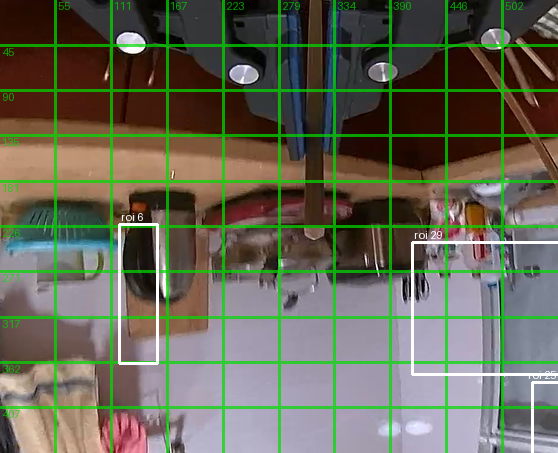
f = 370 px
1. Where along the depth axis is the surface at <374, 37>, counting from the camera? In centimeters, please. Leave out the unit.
7.0
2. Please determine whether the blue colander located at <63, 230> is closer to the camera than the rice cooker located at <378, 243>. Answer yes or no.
yes
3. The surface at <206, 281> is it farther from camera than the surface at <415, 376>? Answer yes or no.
no
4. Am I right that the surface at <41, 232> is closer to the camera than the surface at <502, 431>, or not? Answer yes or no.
yes
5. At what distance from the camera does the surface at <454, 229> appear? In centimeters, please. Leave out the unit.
110.8
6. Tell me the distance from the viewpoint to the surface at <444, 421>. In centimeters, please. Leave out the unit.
137.6
